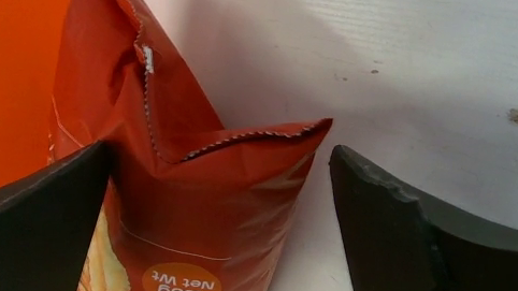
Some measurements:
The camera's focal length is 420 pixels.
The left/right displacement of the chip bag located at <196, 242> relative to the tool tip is 0.7 centimetres to the left.
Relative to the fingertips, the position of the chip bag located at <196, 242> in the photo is lower.
